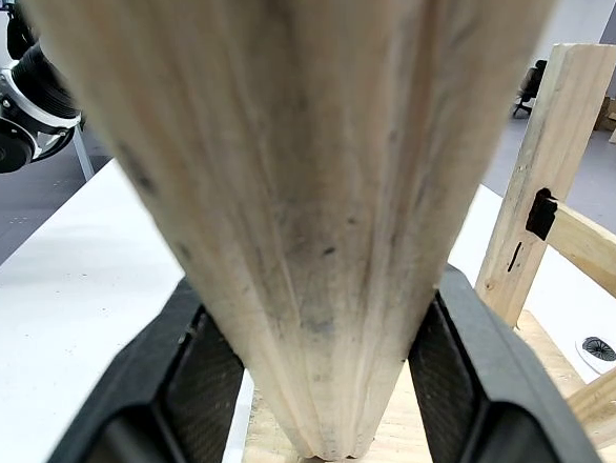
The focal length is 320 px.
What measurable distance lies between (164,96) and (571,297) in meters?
0.42

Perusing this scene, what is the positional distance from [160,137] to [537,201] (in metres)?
0.23

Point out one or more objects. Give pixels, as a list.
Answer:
- leg (306,181)

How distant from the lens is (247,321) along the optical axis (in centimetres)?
6.2

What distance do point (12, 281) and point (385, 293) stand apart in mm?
404

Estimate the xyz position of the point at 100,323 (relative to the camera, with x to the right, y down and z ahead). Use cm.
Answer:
(-17.9, 7.9, 28.0)

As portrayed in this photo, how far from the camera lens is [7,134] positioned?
12.13 inches

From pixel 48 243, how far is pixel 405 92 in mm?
458

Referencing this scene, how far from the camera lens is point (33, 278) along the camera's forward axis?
32.4 cm

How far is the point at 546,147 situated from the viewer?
0.19 meters

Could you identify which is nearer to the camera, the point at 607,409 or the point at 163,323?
the point at 163,323

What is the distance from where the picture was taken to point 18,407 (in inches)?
8.61

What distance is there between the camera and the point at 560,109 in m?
0.17

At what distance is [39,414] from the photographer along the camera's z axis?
0.22 m

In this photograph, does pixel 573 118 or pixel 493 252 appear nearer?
pixel 573 118

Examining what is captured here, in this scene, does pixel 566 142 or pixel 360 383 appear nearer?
pixel 360 383

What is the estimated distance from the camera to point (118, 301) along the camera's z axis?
30.2 centimetres

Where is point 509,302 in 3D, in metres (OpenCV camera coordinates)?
(0.160, 0.056, 0.247)
